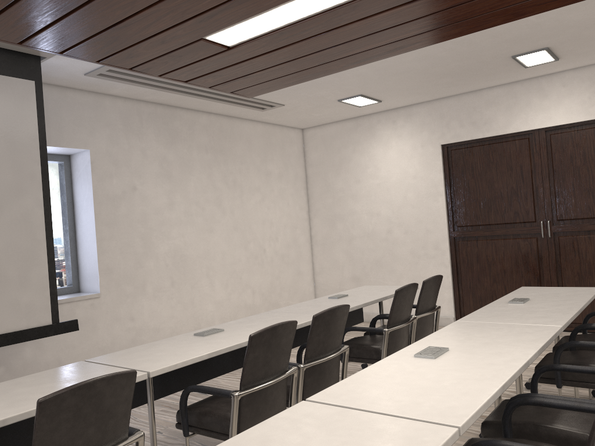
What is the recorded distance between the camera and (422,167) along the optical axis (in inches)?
267

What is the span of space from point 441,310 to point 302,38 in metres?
4.76

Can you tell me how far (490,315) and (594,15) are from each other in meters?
2.70

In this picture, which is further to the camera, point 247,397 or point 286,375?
point 286,375

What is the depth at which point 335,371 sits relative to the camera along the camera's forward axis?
3.16 metres

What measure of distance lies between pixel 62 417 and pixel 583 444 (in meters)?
1.99

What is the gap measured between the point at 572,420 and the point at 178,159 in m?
4.83

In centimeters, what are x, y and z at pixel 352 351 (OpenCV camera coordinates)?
(42, 97, 390)

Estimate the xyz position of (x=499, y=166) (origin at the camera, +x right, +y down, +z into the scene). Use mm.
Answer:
(2443, -681, 6234)

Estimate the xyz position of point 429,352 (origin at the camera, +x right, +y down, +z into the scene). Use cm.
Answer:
(60, 59, 235)

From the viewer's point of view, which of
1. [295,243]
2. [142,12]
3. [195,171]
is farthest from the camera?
[295,243]

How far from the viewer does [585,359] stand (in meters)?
3.05

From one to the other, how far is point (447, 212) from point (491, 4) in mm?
4244

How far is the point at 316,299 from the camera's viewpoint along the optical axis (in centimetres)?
442

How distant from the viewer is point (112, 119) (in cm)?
532

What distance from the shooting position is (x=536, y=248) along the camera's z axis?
601 cm

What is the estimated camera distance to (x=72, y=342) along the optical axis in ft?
15.8

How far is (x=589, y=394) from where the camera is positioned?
3761 millimetres

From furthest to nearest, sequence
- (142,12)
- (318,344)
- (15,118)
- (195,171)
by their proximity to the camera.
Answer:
(195,171), (15,118), (318,344), (142,12)

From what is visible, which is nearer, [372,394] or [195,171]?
[372,394]

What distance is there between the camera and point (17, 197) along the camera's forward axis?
3906mm

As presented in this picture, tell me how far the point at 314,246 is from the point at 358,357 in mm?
4087
